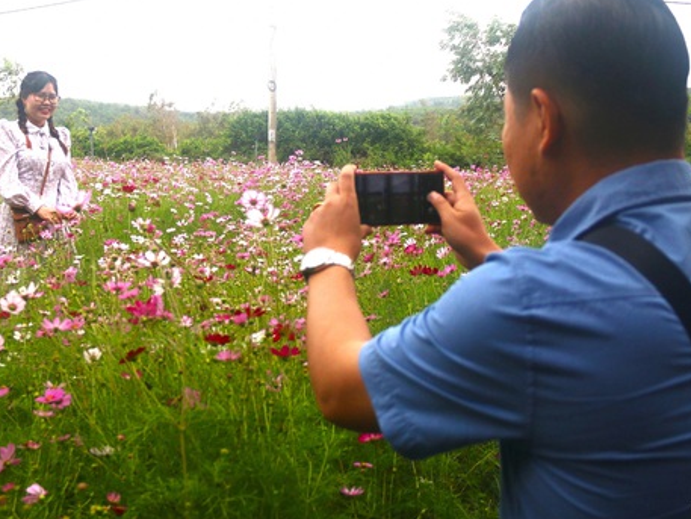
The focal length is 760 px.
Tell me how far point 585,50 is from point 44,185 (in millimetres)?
3812

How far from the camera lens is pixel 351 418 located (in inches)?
39.8

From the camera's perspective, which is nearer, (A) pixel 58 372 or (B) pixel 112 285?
(B) pixel 112 285

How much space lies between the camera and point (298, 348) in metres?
1.98

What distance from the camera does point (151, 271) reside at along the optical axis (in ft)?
10.4

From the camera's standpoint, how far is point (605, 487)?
91cm

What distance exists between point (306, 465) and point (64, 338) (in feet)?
3.25

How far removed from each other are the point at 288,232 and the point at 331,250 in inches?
111

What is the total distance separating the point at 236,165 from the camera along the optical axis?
11.4 metres

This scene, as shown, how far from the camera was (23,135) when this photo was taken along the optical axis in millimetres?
4181

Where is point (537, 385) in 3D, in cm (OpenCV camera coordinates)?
(22, 14, 88)

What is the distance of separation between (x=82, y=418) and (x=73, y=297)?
84 centimetres

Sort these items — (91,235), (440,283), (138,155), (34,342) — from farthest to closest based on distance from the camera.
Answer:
(138,155), (91,235), (440,283), (34,342)

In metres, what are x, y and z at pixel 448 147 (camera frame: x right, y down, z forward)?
(2.35, -2.57, 17.49)

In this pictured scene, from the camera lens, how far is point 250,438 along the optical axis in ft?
5.86

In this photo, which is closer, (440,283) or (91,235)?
(440,283)

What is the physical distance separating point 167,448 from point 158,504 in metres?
0.16

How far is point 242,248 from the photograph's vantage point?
390cm

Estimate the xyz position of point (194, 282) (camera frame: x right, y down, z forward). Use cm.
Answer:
(-46, 7, 231)

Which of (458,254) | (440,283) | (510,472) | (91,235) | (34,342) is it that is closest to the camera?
(510,472)

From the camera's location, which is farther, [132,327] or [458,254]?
[132,327]

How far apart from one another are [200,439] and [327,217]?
0.77 m

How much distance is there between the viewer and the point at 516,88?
106 cm
